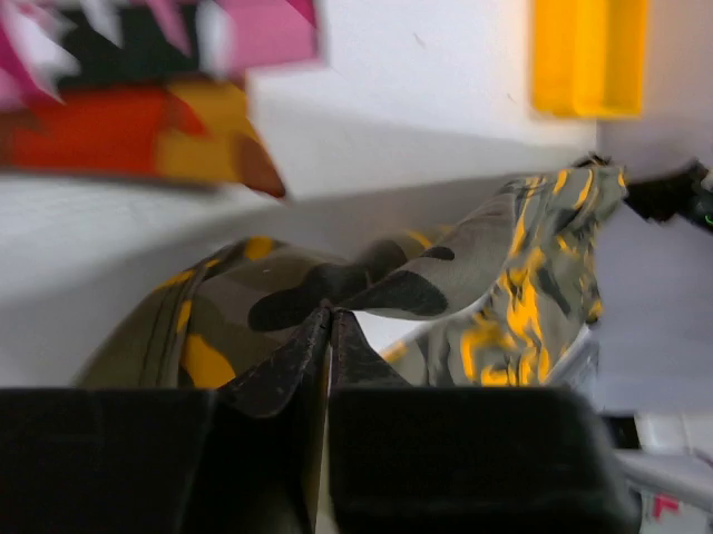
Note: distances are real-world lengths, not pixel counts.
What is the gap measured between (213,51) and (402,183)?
0.869 feet

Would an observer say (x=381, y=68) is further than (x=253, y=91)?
Yes

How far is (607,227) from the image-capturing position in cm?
91.9

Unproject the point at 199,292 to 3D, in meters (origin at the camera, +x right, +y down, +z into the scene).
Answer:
(-0.077, 0.011, 0.228)

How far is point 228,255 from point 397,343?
0.227 metres

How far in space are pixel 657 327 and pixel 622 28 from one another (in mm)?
597

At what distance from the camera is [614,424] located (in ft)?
2.384

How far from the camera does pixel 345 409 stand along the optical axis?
0.111 ft

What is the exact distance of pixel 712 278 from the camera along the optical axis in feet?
2.709

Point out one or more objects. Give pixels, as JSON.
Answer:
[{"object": "trousers", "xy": [501, 268]}]

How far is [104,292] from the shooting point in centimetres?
24.9

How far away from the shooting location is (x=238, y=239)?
307mm

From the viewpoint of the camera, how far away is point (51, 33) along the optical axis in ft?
0.532

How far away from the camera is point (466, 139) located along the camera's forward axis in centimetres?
50.8

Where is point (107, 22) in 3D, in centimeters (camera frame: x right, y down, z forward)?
(-9.5, -9.8, 17.1)

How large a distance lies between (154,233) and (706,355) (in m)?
1.050

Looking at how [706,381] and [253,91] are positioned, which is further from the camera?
[706,381]
